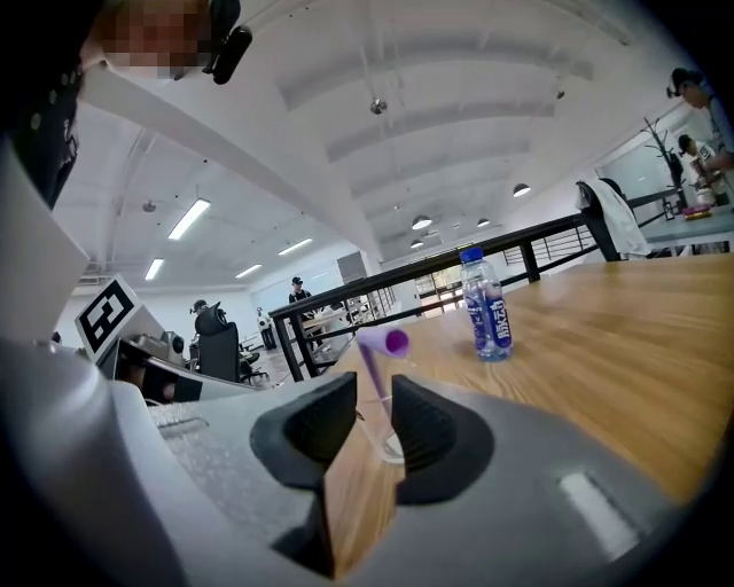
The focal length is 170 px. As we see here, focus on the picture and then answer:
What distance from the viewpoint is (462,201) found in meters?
5.786

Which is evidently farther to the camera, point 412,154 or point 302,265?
point 302,265

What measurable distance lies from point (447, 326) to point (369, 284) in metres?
0.473

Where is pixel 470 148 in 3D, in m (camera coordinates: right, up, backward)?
(2.460, 3.517, -3.280)

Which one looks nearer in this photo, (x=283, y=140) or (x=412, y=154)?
(x=283, y=140)

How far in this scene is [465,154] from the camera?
136.45 inches

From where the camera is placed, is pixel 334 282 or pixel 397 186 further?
pixel 334 282

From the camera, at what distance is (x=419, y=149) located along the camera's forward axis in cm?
321.6

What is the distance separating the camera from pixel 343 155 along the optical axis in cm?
298.5

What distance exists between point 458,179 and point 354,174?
3215mm

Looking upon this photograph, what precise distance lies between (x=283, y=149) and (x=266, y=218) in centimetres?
305.8

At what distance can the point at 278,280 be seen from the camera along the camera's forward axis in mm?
5823

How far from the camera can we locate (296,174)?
5.390 feet

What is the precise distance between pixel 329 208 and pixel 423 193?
12.372 ft

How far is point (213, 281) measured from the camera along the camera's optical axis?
4779 millimetres

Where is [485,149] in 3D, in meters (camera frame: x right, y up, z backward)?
(2.944, 3.626, -3.294)

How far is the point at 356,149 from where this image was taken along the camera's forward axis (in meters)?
2.922

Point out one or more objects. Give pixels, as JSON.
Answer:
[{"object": "purple straw", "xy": [389, 343]}]
